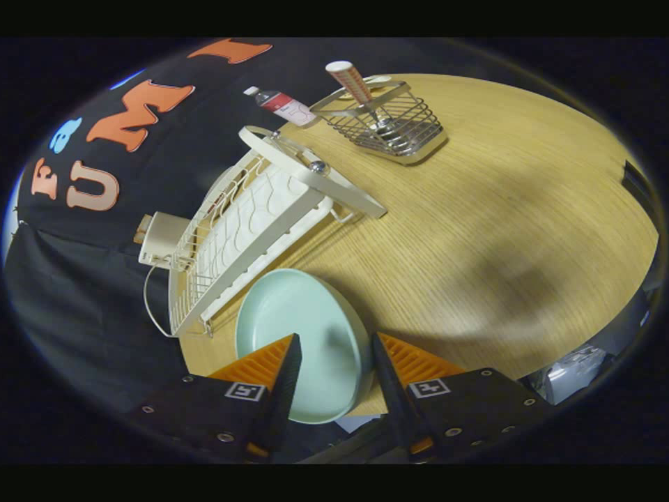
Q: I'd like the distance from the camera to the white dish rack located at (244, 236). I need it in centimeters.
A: Roughly 35.7cm.
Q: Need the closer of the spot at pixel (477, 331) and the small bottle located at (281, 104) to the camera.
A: The spot at pixel (477, 331) is in front.
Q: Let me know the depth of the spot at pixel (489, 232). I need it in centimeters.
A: Depth: 14.3cm.
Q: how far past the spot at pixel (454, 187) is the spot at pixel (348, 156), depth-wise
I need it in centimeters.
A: It's 9.8cm deeper.
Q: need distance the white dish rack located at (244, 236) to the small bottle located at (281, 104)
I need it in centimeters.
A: They're about 31.5cm apart.
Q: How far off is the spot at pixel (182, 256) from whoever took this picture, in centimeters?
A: Estimated at 48.9cm.
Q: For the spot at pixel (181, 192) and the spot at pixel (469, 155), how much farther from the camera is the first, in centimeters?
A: 53.0cm.
